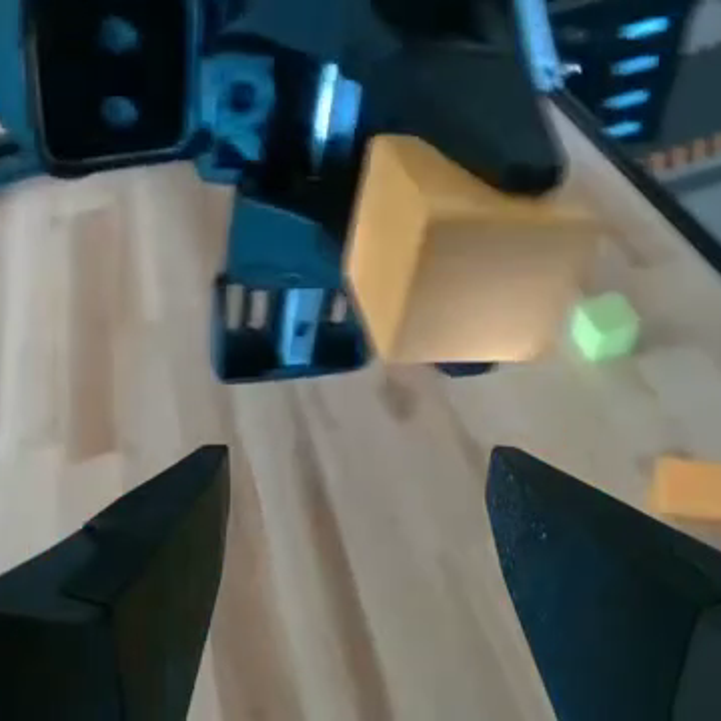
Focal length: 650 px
The estimated width of the cube at pixel (607, 321) is 4.3 centimetres.
The direct distance between the cube at pixel (607, 321) and the orange block at pixel (699, 491) works out to 12.0 centimetres.
The nearer to the camera, of the orange block at pixel (699, 491) and the cube at pixel (607, 321), is the orange block.
